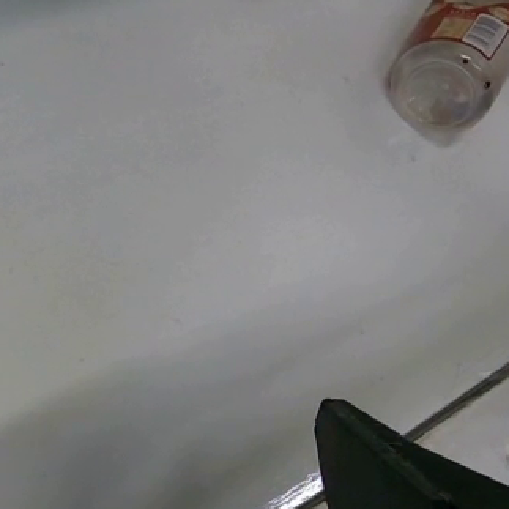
Centring the labelled bottle at column 459, row 57 horizontally in the photo means moving it to the left.
Direction to move the gripper sideways, away from the white-orange-green label at column 479, row 27: left.
